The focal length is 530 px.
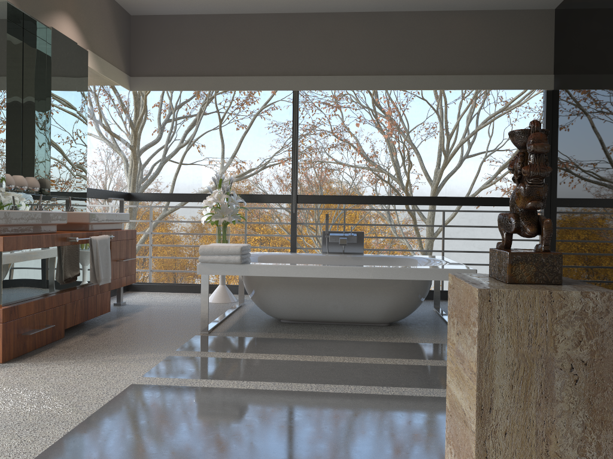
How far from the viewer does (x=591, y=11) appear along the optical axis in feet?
15.0

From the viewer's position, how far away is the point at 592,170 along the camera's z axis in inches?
177

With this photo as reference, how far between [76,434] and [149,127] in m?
6.75

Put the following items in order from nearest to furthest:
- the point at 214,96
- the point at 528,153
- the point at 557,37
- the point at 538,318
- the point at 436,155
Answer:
1. the point at 538,318
2. the point at 528,153
3. the point at 557,37
4. the point at 436,155
5. the point at 214,96

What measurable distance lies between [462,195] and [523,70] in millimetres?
2147

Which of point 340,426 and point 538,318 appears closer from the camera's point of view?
point 538,318

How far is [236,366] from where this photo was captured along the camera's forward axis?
2.98 meters

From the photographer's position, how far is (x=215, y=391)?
254 centimetres

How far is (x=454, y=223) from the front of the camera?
7.22 m

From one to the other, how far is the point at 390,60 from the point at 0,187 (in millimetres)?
3813

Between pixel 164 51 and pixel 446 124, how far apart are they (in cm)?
1309

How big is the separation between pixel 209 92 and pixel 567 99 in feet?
48.6

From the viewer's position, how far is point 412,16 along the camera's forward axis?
18.0 feet

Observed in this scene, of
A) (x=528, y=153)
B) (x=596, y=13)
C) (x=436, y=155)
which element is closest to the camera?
(x=528, y=153)

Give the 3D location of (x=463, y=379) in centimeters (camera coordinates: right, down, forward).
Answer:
(36, 36, 122)

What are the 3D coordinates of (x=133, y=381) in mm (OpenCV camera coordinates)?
(-872, 793, 2680)

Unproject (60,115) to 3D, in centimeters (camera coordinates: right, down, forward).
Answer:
(-200, -89, 432)

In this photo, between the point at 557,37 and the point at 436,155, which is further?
the point at 436,155

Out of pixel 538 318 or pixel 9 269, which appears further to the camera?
pixel 9 269

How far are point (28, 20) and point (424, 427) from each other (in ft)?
13.0

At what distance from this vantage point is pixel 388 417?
224 centimetres

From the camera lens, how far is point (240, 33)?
5643mm

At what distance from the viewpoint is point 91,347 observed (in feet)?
11.0
